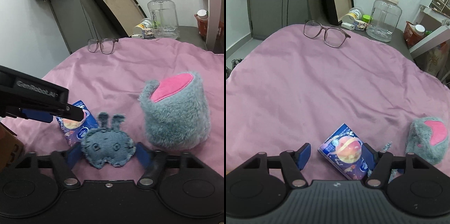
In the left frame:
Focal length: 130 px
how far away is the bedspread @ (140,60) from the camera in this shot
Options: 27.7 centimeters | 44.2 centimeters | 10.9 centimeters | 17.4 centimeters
27.7 centimeters
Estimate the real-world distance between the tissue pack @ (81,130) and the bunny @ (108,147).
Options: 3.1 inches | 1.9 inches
1.9 inches
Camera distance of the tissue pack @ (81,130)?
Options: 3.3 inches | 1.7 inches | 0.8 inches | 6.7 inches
6.7 inches
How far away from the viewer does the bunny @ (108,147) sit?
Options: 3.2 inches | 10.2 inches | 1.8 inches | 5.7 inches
5.7 inches
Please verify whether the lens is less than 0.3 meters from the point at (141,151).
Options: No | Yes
Yes
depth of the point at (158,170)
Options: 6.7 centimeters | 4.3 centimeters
6.7 centimeters
